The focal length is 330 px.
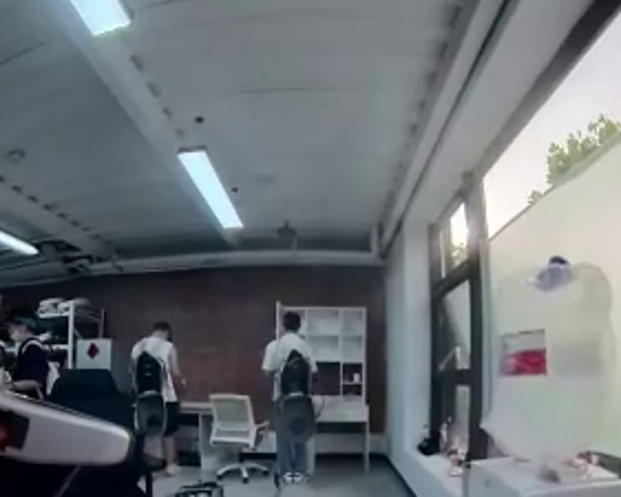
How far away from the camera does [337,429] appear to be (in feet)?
11.514

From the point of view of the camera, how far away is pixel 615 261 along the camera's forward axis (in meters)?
1.023

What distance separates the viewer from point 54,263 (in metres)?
4.214

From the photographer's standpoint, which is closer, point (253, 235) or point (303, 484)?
point (303, 484)

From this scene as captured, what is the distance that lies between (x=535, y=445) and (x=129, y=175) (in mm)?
3569

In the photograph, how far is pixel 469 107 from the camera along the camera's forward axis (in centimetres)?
191.1

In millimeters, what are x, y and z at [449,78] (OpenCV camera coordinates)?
(748, -1011, 1874)

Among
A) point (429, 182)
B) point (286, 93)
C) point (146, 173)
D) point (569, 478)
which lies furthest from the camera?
point (146, 173)

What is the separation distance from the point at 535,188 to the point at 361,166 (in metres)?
1.625

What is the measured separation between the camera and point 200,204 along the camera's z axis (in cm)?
326.9

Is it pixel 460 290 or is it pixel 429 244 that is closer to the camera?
pixel 460 290

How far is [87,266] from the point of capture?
4.278 metres

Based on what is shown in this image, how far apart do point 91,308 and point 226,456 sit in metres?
2.723

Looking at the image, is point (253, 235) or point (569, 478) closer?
point (569, 478)

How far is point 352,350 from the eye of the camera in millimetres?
3754

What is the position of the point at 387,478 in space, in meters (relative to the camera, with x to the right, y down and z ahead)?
(0.756, 2.213, 2.676)

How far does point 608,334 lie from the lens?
0.555 metres

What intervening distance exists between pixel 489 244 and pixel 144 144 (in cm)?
274.3

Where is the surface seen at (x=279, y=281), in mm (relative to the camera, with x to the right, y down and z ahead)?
(-393, 406, 4291)

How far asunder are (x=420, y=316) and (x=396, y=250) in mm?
893

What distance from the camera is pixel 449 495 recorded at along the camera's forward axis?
4.752 ft

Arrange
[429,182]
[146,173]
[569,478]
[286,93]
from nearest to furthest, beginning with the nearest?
[569,478]
[286,93]
[429,182]
[146,173]

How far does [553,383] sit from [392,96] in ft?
7.180
